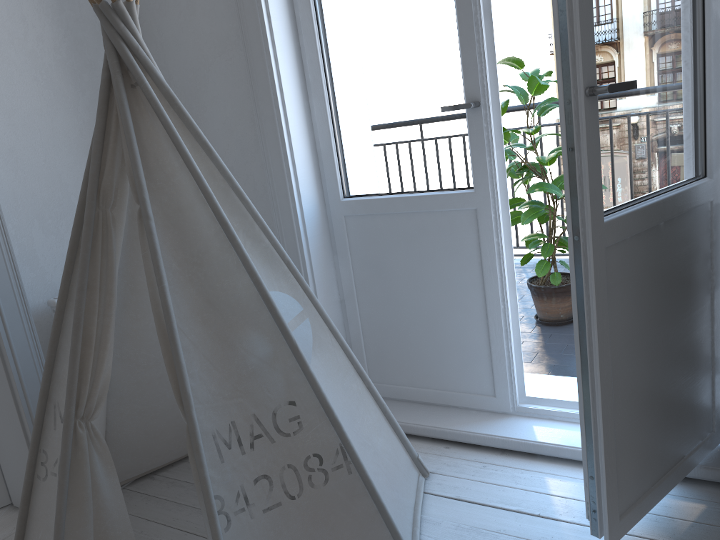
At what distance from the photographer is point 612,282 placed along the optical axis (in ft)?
4.43

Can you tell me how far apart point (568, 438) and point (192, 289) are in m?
1.23

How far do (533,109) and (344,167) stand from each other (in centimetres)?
111

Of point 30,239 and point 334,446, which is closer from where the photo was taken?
point 334,446

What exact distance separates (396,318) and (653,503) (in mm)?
1009

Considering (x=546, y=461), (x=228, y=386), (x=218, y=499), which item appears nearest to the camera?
(x=218, y=499)

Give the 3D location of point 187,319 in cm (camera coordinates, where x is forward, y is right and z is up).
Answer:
(143, -39, -11)

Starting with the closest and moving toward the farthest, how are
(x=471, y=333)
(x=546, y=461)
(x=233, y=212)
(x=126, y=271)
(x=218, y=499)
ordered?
(x=218, y=499) < (x=233, y=212) < (x=126, y=271) < (x=546, y=461) < (x=471, y=333)

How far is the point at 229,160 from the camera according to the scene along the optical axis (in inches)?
90.6

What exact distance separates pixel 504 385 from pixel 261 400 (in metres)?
0.96

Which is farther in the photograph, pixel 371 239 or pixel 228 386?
pixel 371 239

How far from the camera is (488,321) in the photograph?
82.0 inches

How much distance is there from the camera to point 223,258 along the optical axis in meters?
1.50

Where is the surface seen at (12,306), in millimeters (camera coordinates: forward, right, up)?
(1903, -1046, -109)

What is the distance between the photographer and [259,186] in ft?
7.43

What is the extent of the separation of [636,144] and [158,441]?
1725 millimetres

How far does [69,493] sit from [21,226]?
0.95 meters

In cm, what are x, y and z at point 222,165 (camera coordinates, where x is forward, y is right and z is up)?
(159, -35, 26)

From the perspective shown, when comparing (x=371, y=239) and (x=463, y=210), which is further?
(x=371, y=239)

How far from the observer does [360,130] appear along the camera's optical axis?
2.15 m

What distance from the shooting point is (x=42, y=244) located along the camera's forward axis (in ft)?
6.67

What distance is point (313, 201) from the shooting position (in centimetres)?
223

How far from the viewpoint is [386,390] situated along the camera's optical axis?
2379mm
